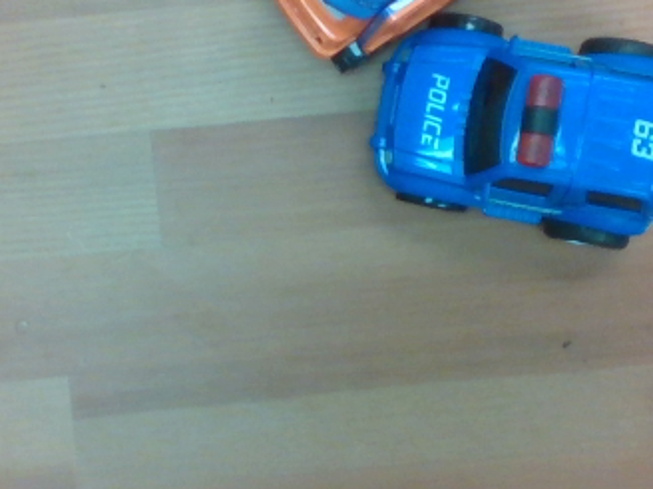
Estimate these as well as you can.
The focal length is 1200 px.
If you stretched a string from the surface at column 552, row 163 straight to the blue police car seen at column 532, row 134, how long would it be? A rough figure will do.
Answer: 1 cm
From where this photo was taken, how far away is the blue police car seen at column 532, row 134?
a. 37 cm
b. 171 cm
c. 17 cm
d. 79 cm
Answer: a
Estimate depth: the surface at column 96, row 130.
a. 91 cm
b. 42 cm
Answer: b
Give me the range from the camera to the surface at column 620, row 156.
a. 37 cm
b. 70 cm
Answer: a
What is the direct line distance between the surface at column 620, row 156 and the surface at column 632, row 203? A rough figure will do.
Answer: 2 cm
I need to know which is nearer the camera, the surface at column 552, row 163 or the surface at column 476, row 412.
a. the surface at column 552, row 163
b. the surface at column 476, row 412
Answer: a
